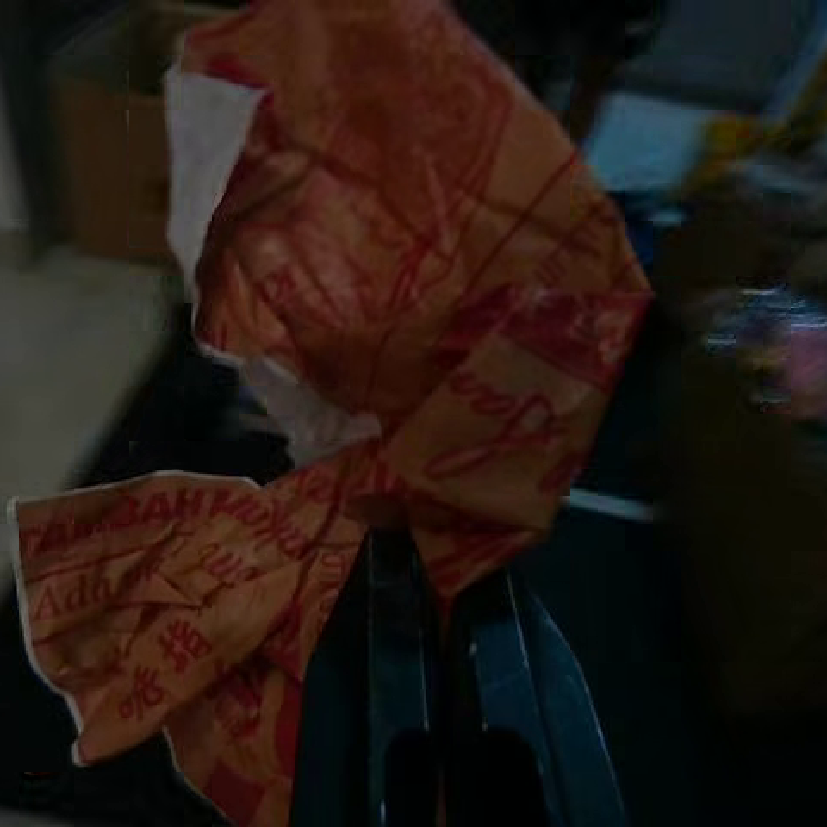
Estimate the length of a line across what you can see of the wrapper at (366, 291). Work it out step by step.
True size ≈ 12.0 cm
Endpoints: (176, 767), (470, 33)
Size in the image = √((470 − 176)² + (767 − 33)²) = 791 px
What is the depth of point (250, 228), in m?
0.102
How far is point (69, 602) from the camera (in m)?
0.127
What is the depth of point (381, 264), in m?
0.089
